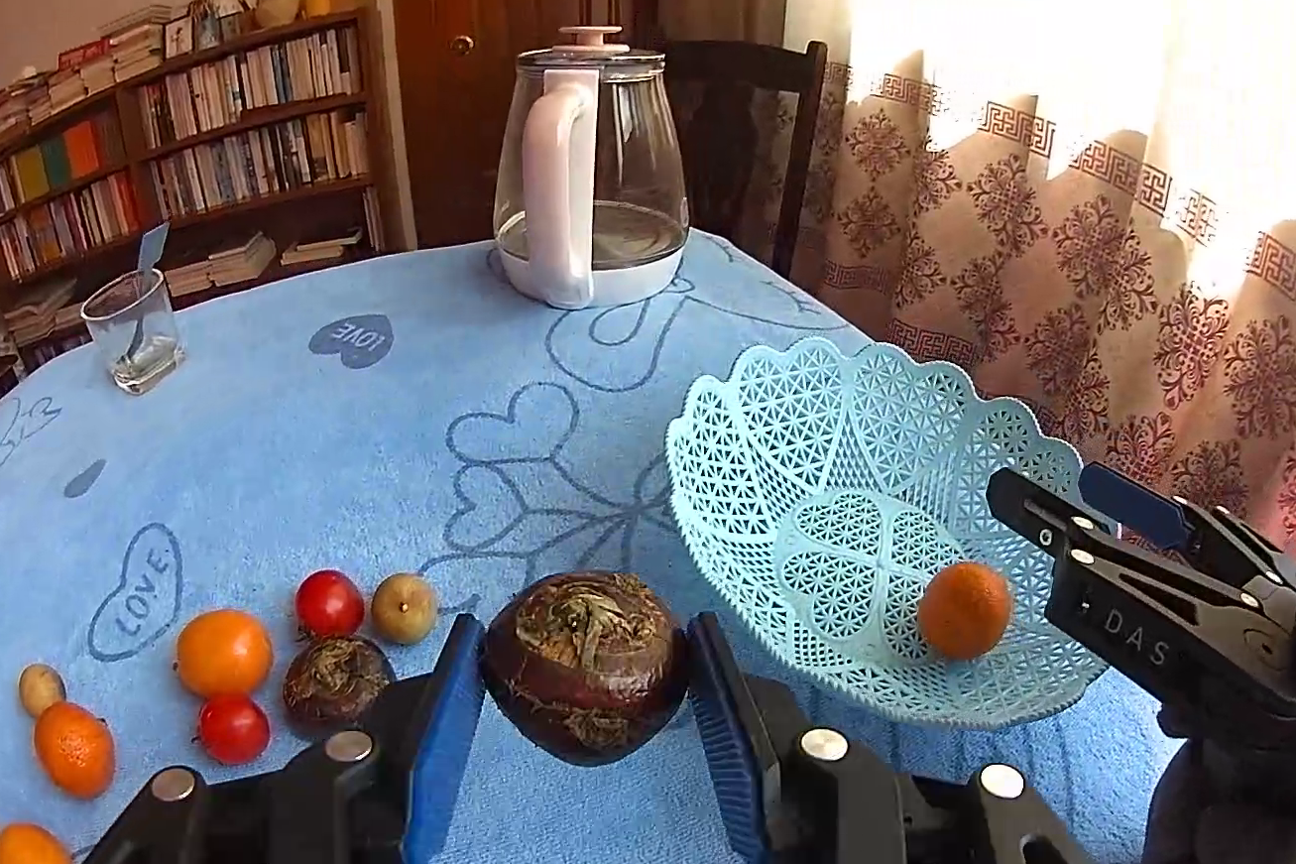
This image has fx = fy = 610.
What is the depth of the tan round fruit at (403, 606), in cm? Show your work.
Real size ≈ 2.9 cm
Edge pixels: (403, 572), (403, 646)
Size in pixels = 646 − 572 = 74 px
Distance from the camera = focal length × real size / size in pixels = 610 × 2.9 / 74 = 23.9 cm
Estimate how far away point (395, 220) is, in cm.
178.0
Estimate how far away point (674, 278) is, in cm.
48.3
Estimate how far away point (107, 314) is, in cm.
35.1
